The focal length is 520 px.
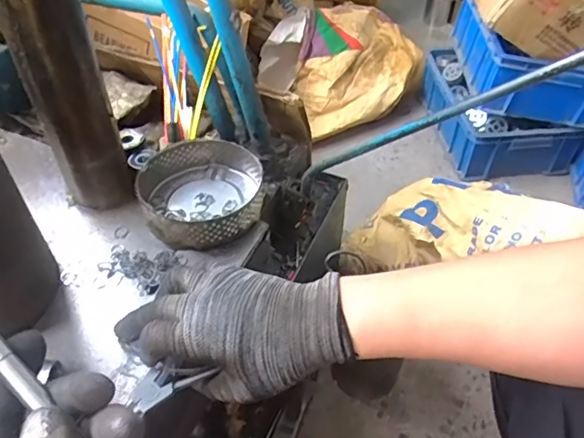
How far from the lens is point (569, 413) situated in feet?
1.314

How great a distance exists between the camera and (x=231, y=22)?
0.564m

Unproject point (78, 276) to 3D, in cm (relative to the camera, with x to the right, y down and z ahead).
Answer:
(-20.0, 5.4, 50.0)

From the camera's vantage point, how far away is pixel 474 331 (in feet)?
1.187

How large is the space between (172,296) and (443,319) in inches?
8.28

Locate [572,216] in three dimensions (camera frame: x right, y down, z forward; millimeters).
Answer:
(422, -4, 755)

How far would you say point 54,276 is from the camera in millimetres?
493

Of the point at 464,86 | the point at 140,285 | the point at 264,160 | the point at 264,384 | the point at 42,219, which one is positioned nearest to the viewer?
the point at 264,384

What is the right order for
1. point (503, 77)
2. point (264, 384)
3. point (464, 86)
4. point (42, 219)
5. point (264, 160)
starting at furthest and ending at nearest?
point (464, 86) → point (503, 77) → point (264, 160) → point (42, 219) → point (264, 384)

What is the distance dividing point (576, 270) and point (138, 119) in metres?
0.643

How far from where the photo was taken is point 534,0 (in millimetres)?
1016

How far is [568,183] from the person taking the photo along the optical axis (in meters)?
1.249

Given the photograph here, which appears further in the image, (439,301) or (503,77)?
(503,77)

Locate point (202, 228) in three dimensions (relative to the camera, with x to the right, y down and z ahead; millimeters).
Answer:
(-85, 8, 498)

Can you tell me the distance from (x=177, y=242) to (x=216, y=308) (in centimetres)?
14.6

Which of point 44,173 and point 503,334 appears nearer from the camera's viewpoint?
point 503,334

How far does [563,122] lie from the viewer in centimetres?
117.3

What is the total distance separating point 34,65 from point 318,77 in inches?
38.25

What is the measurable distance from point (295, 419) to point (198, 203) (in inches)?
17.36

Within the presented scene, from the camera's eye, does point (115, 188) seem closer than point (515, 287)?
No

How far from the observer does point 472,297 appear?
1.176ft

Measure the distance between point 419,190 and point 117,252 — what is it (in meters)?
0.637

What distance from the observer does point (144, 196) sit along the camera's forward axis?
1.808 feet
